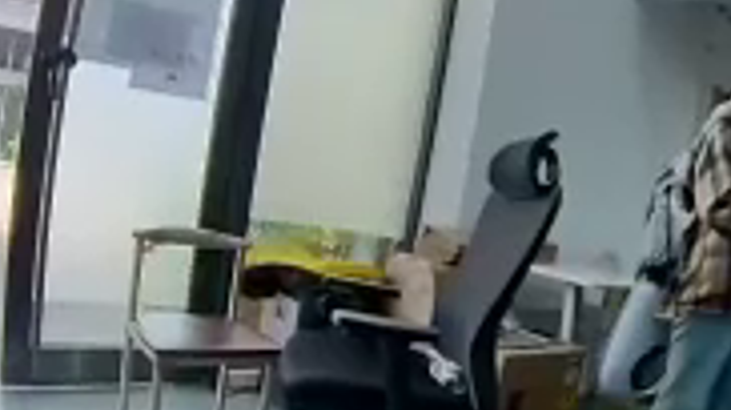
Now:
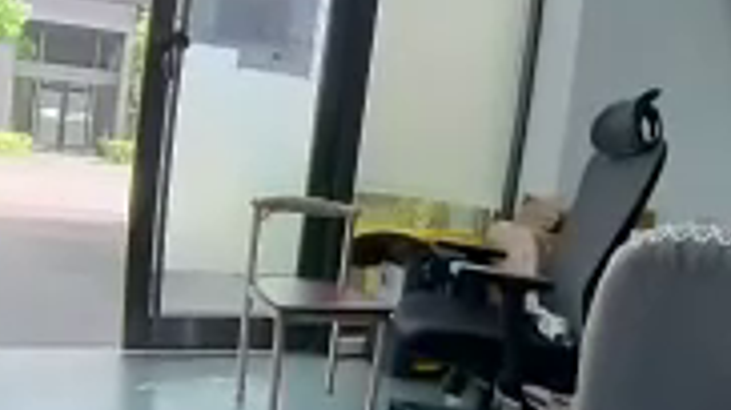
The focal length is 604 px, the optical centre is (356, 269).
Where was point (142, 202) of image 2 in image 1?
[23, 230]
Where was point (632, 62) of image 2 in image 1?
[536, 95]
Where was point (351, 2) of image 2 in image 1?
[252, 23]
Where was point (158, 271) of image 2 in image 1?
[39, 301]
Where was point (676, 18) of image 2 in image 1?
[585, 51]
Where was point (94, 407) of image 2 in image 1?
out of view
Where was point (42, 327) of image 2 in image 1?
out of view
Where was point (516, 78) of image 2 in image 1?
[421, 106]
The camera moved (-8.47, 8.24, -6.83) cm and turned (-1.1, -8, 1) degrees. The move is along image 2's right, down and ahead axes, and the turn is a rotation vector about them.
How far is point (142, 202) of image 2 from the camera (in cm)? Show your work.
In image 1: (23, 230)
Lens distortion: too large to triangulate
Estimated depth: about 210.1 cm
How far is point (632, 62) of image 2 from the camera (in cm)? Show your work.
In image 1: (536, 95)
Lens distortion: too large to triangulate
Estimated depth: about 266.0 cm
